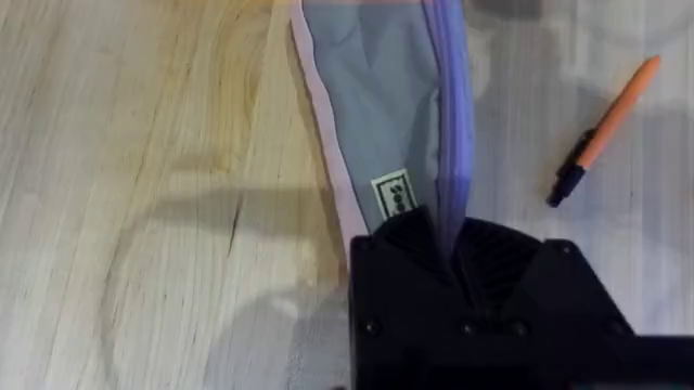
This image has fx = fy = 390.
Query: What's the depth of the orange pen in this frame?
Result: Approx. 11.0 in
